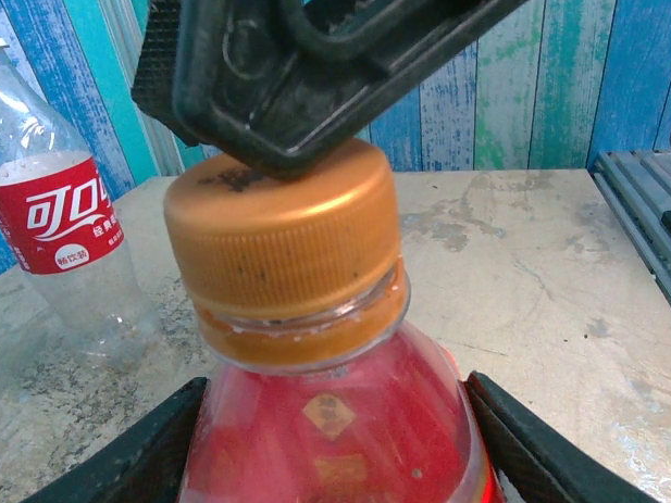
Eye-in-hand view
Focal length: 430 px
[request] how far is point (x=605, y=112) from point (x=284, y=457) in real life
A. 68.8cm
B. 35.3cm
[reply] A
[request] how far is point (x=487, y=231) from point (x=395, y=263) in real life
A. 43.0cm
B. 22.7cm
C. 11.9cm
[reply] A
[request] how far is point (x=214, y=168) from point (x=583, y=348) in real life
A. 15.2cm
B. 10.3cm
C. 22.3cm
D. 32.7cm
[reply] D
[request] Out of point (x=284, y=457) and point (x=605, y=112), which one is the farther away?
A. point (x=284, y=457)
B. point (x=605, y=112)
[reply] B
[request] If I'm looking through this camera, how far away is point (x=487, y=231)?
A. 21.2cm
B. 46.4cm
C. 101.5cm
D. 222.0cm
[reply] B
